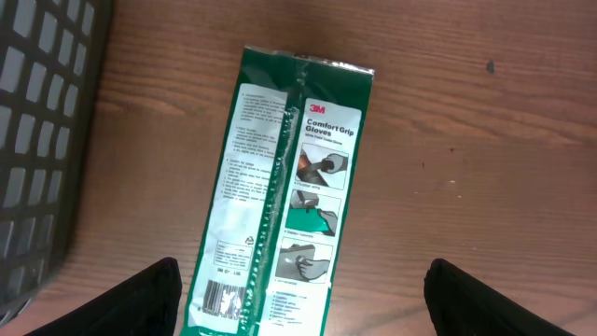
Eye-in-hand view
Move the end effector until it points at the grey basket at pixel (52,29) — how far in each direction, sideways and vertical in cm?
17.9 centimeters to the left and 6.7 centimeters up, roughly.
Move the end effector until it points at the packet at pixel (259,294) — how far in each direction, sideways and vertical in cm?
4.1 centimeters to the left and 17.2 centimeters down, roughly.
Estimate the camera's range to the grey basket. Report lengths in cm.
Around 21.6 centimeters.
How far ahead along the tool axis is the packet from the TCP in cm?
Roughly 14.4 centimeters ahead of the tips.
